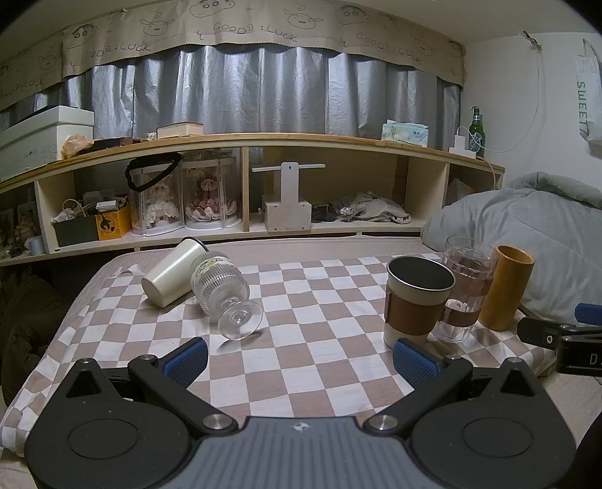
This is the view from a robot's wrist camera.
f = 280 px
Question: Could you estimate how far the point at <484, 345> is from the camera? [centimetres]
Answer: around 32.9 centimetres

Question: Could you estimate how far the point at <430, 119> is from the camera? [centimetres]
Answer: around 104.6 centimetres

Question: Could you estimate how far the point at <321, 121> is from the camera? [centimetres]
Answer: around 98.6 centimetres

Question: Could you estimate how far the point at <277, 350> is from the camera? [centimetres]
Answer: around 33.0 centimetres

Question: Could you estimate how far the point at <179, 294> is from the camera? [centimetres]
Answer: around 39.8 centimetres

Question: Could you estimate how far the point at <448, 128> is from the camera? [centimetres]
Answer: around 110.7 centimetres

